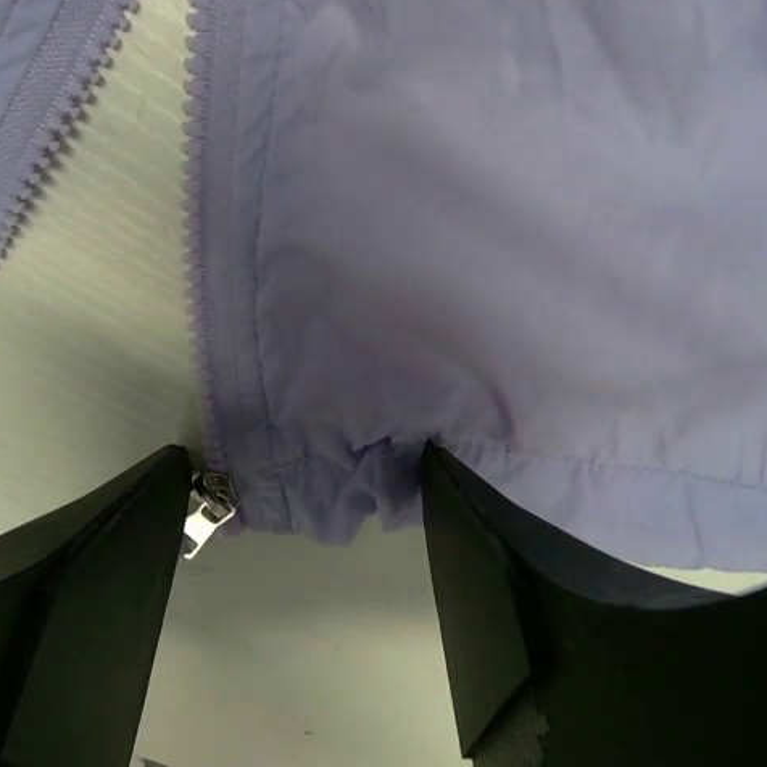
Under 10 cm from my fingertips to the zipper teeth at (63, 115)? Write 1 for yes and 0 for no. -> 1
